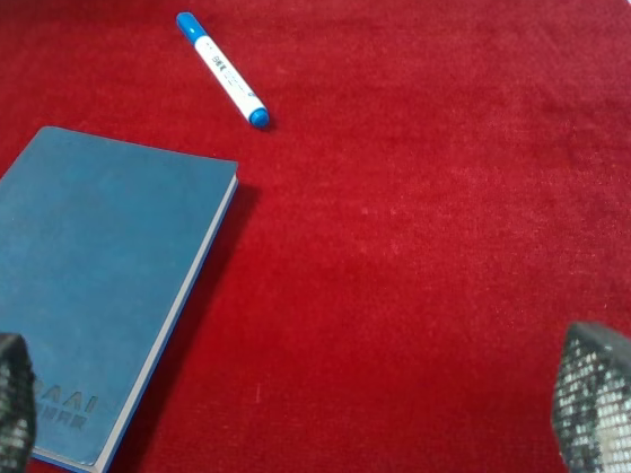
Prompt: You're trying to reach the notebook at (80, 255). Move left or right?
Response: Confirmed: left.

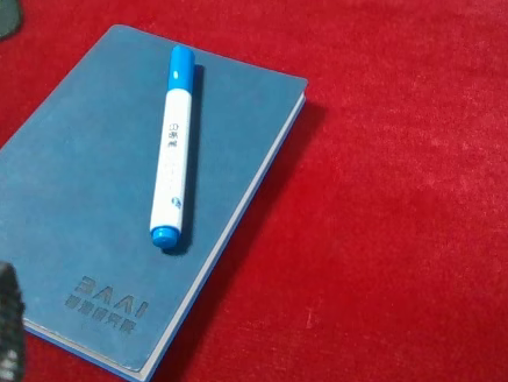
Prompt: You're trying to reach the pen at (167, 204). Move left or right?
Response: Confirmed: left.

